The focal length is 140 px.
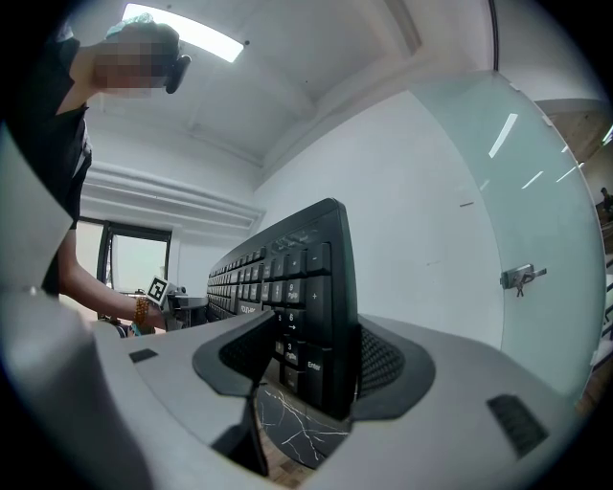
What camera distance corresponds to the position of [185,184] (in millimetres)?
1112

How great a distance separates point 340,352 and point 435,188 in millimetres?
1006

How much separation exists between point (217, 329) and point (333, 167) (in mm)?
1363

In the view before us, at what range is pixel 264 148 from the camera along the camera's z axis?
2.299m

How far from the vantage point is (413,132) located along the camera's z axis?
0.744m

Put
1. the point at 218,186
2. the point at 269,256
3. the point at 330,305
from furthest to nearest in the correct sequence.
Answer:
1. the point at 218,186
2. the point at 269,256
3. the point at 330,305

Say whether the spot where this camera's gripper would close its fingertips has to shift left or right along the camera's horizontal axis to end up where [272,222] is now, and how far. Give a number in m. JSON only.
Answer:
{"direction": "left", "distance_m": 0.449}

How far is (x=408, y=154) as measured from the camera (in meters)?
0.773

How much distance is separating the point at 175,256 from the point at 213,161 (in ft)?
4.950

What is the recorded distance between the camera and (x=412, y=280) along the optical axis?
0.711 meters

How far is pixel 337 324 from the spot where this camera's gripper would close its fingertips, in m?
0.036

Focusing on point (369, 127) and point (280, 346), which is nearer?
point (280, 346)

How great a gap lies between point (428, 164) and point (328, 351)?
3.618 feet

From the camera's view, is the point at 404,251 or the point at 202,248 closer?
the point at 404,251

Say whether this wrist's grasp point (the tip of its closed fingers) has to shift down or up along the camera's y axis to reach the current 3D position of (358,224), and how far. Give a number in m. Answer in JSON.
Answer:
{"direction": "up", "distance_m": 0.187}

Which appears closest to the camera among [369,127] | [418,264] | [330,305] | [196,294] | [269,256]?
[330,305]

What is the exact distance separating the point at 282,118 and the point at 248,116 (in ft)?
1.682

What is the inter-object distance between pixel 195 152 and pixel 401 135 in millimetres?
2563

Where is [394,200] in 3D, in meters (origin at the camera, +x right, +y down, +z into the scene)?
(0.539, -0.276, 0.834)

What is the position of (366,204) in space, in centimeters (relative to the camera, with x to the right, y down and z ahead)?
(39.6, -27.5, 96.2)

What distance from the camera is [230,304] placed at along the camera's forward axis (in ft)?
0.509

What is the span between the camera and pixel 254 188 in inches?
90.23

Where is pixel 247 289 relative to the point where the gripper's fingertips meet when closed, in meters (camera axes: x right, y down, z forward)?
(-0.052, -0.009, 0.022)

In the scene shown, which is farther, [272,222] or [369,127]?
[272,222]

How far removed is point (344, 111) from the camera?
4.558 feet

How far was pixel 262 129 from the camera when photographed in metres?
1.934

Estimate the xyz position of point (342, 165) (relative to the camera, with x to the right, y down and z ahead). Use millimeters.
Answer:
(276, -669, 1132)
